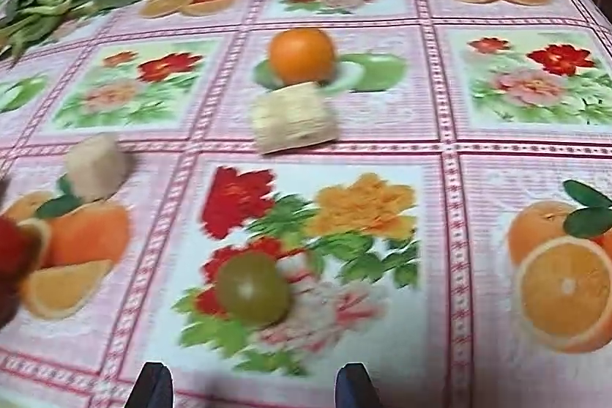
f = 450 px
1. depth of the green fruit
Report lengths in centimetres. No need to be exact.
15
